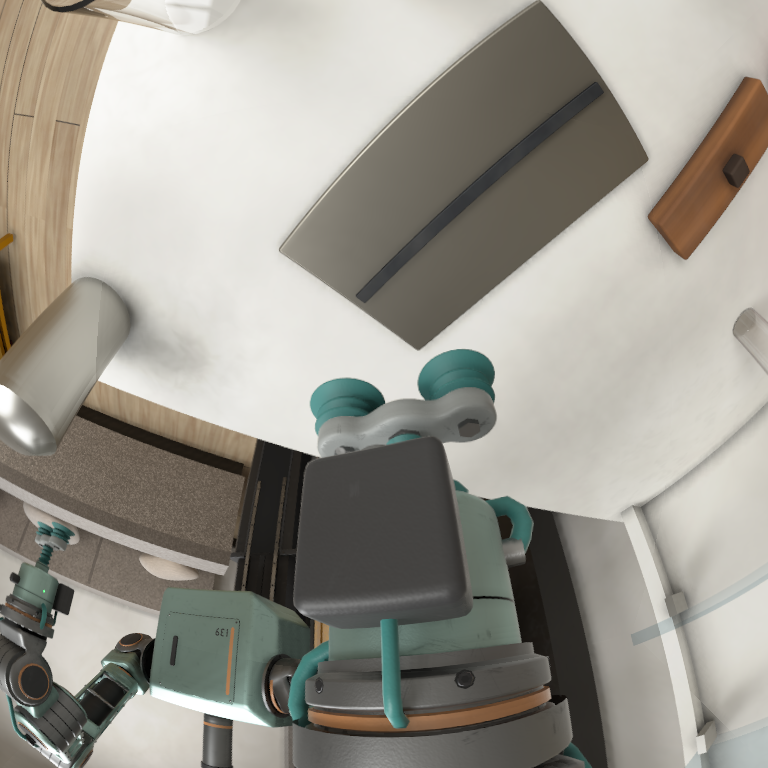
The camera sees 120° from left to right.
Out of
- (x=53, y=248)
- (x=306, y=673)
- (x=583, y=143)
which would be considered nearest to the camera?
(x=306, y=673)

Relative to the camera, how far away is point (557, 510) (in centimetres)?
71.6

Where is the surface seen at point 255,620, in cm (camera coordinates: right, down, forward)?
(-23.6, 43.4, 54.8)

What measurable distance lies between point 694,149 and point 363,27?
1.110ft

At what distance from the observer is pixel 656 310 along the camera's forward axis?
365 millimetres

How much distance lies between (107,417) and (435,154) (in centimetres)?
232.6

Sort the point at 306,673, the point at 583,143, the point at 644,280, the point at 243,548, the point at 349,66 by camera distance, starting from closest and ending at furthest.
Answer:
the point at 306,673
the point at 349,66
the point at 583,143
the point at 644,280
the point at 243,548

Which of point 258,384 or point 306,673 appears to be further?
point 258,384

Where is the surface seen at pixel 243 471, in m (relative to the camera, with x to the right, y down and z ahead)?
(-0.895, 0.558, 2.176)

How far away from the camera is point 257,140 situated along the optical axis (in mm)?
240

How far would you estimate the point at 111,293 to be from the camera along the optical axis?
0.31 m

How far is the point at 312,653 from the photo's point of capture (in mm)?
82

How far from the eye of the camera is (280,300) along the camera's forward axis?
0.35 m

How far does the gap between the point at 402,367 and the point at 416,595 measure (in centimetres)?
36.6

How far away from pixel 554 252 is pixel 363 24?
269mm

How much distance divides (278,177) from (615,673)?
139.2 centimetres

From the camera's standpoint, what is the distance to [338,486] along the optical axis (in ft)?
0.24

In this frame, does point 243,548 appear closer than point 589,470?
No

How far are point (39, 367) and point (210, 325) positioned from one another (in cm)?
18.8

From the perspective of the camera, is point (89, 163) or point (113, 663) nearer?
point (89, 163)

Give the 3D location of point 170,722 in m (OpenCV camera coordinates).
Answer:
(-1.593, 2.525, 1.551)

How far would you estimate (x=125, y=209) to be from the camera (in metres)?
0.26

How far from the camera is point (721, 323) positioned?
0.38 m
